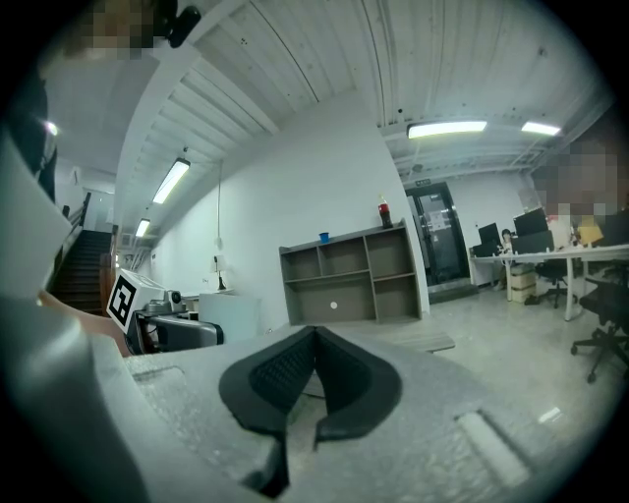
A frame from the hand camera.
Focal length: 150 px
From the camera's viewpoint, the farther of the spot at pixel (430,274) and the spot at pixel (223,309) is the spot at pixel (430,274).
From the camera's viewpoint, the farther of the spot at pixel (330,269) and the spot at pixel (446,247) is the spot at pixel (446,247).
From the camera's viewpoint, the farther of the spot at pixel (310,321) and the spot at pixel (272,256) is the spot at pixel (272,256).
The photo places the spot at pixel (433,223) at a depth of 9.8 feet.
Going straight from the spot at pixel (272,256) to the spot at pixel (430,274) covers 11.7 feet.
